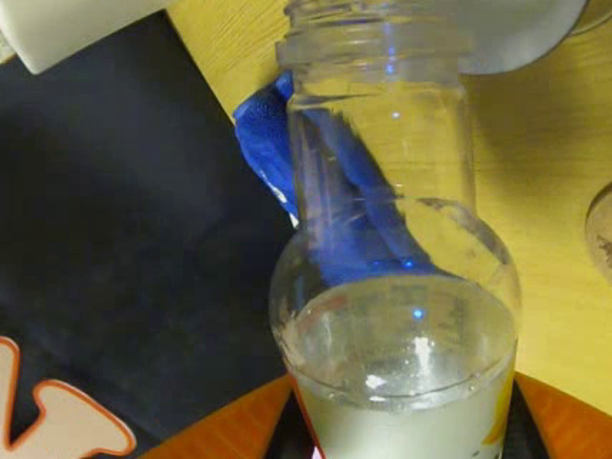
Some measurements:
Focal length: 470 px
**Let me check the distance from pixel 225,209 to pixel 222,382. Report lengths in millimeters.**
About 214 millimetres

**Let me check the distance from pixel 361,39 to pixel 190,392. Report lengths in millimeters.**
About 477 millimetres

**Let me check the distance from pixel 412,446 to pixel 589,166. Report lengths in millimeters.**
About 149 millimetres

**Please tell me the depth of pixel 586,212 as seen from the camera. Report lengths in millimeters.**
About 185 millimetres

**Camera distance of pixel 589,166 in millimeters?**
About 164 millimetres

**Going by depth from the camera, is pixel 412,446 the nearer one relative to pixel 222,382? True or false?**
True

